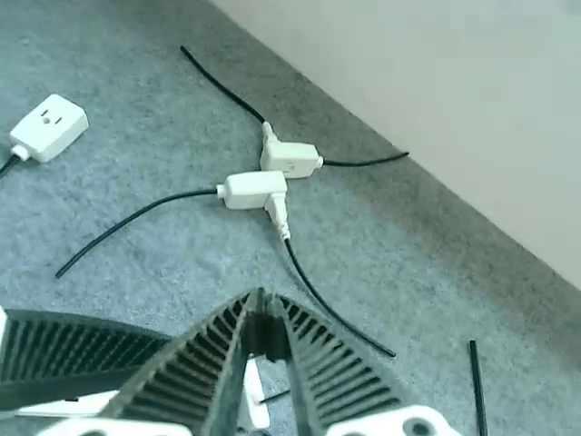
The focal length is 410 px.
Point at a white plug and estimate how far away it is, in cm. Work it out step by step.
Location: (57, 122)
Opposite edges: (19, 156), (76, 104)
Size in the image = sqrt((76 - 19)**2 + (156 - 104)**2) = 77 px
Real size ~ 5.6 cm
Distance from the camera = focal length * real size / size in the image = 410 * 5.6 / 77 = 29.8 cm
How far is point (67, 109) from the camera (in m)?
0.309
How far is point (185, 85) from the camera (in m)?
0.399
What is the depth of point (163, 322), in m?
0.274
